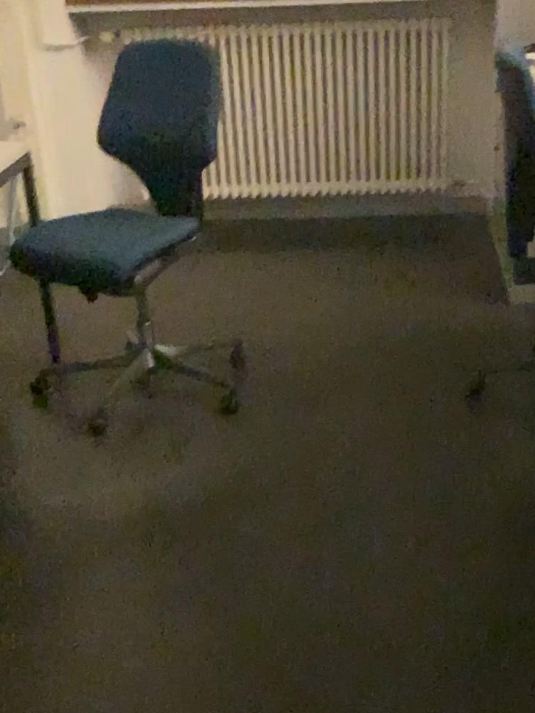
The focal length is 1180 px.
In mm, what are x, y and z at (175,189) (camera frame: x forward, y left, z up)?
(3531, 270, 486)

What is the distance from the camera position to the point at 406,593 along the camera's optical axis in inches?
99.9

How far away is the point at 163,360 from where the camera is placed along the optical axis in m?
3.82

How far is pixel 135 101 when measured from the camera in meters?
3.58

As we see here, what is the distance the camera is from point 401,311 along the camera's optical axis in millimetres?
4236

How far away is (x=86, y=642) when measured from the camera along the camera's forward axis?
8.02ft

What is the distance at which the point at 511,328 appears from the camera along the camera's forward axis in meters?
4.02

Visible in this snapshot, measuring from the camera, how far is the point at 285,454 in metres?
3.20

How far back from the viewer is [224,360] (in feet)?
12.5

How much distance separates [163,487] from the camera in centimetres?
306

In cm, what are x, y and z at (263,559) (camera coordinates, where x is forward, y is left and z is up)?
(271, 1, -47)
